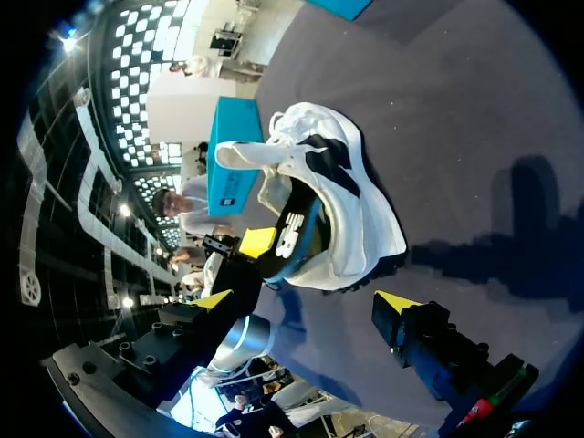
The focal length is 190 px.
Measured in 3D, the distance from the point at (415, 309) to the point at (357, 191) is 14.2 cm.
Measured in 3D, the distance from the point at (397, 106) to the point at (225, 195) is 59.6 cm.
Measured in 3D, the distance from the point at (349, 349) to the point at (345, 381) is 9.9 cm.
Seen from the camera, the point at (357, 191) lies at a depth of 19.1 cm.
